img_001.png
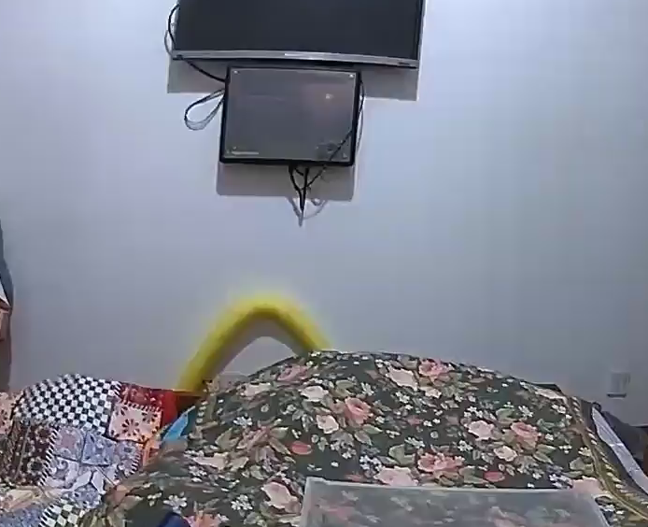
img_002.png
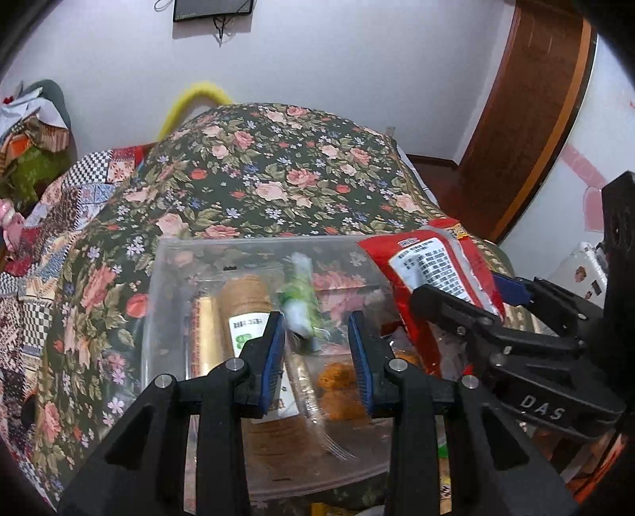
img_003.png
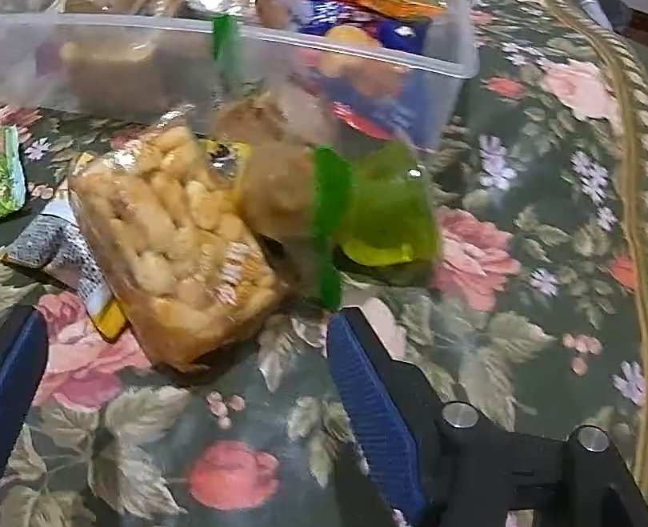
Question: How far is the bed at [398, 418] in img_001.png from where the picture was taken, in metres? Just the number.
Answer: 0.85

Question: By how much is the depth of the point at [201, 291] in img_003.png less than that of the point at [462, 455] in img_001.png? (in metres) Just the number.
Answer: 0.61

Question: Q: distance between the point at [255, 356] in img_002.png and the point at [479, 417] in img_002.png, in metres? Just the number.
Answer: 0.08

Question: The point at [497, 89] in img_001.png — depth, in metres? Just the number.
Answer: 1.72

